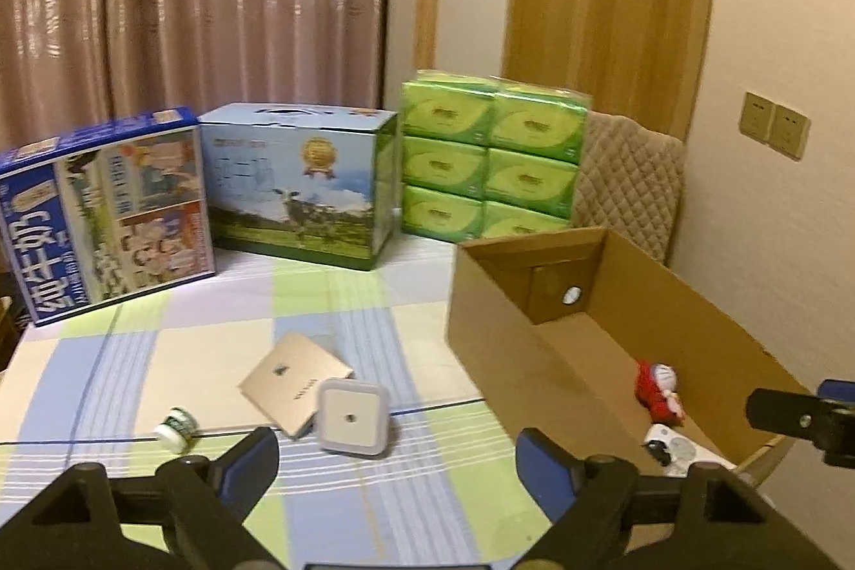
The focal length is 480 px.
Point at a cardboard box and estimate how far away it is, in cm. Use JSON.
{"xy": [101, 211], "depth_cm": 49.1}
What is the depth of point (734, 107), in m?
0.746
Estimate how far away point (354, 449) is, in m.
0.409
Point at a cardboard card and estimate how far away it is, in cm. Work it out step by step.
Pixel: (280, 385)
Edges: (266, 415), (322, 349)
Size in the image = √((322 - 266)² + (415 - 349)²) = 87 px
True size ≈ 8.5 cm
Depth = focal length × true size / size in the image = 480 × 8.5 / 87 = 46.9 cm
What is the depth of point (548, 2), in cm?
66.2
